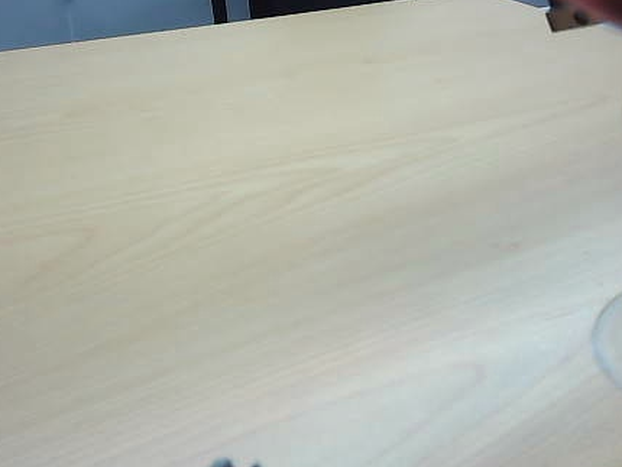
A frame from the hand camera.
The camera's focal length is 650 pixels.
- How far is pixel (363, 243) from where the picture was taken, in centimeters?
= 40.7
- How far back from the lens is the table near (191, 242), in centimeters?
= 40.1
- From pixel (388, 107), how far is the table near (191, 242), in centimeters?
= 26.6
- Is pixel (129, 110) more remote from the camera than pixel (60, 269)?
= yes
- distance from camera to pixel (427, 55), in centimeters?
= 72.1
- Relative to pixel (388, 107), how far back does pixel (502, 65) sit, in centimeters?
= 11.0
